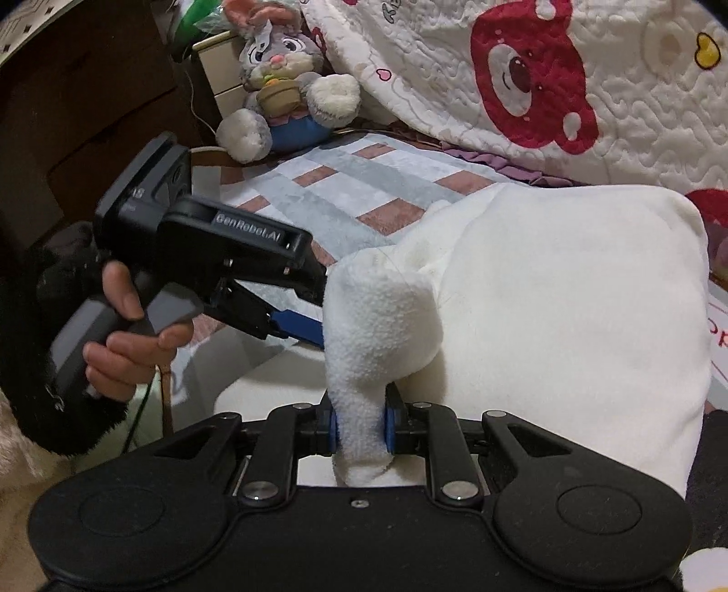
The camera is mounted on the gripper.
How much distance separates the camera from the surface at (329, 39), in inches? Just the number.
23.4
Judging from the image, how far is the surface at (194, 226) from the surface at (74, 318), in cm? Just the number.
9.3
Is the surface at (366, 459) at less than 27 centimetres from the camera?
yep
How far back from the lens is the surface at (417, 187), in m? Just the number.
0.464
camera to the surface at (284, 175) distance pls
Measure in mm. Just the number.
632
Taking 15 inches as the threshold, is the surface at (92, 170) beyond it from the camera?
yep
